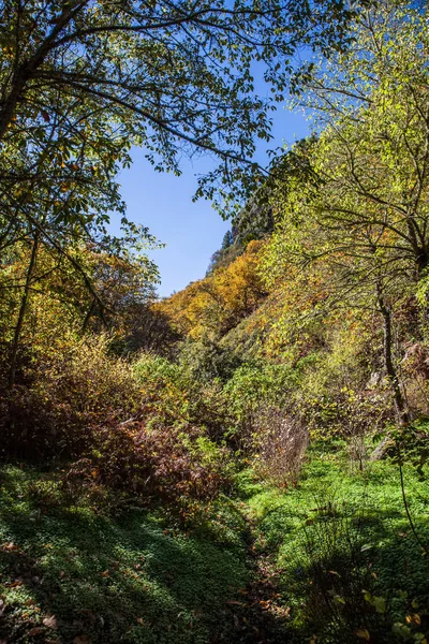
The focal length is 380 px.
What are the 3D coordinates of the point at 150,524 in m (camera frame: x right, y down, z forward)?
(-0.90, 2.85, 5.31)

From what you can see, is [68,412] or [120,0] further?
[68,412]

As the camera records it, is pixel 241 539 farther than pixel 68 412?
No

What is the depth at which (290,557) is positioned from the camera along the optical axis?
4836mm

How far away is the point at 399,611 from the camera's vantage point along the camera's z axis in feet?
10.5

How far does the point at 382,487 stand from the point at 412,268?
4.00m

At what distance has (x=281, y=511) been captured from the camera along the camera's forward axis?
6.10m

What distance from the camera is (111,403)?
903 centimetres

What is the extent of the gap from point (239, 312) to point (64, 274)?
31025mm

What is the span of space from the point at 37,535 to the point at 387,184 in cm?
833

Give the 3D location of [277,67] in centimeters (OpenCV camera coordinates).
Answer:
(68, -277, 411)

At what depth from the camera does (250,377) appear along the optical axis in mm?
11344

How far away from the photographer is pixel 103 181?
4520mm

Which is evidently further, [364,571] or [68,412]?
[68,412]

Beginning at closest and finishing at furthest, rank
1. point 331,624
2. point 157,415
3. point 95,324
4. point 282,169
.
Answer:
point 331,624 → point 282,169 → point 157,415 → point 95,324

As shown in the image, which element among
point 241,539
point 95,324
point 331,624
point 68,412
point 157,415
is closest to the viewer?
point 331,624

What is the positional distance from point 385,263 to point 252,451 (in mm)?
5637

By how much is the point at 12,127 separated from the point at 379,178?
6967mm

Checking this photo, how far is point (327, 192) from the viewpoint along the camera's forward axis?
7301mm

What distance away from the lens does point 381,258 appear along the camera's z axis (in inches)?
288

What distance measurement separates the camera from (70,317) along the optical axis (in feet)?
20.3

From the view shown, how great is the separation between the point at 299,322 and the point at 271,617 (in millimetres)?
4824

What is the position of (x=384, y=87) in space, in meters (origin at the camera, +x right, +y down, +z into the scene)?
(2.80, -3.87, 6.22)
